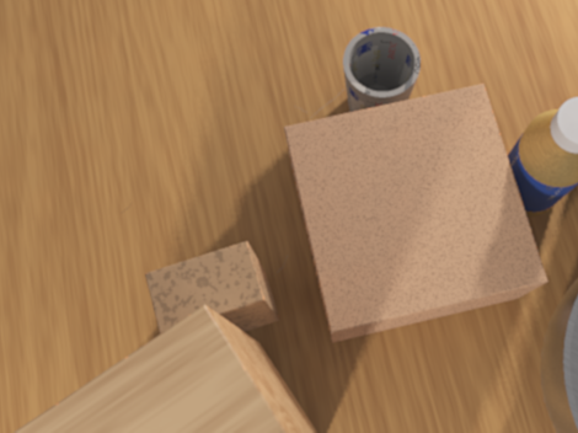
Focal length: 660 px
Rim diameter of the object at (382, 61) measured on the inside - 45 mm
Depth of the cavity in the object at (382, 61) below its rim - 69 mm
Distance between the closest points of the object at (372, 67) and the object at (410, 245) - 5 mm
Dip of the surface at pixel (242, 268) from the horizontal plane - 0°
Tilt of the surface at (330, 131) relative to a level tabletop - 0°
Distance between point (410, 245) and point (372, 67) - 154 mm
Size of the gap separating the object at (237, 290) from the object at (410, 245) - 32 mm
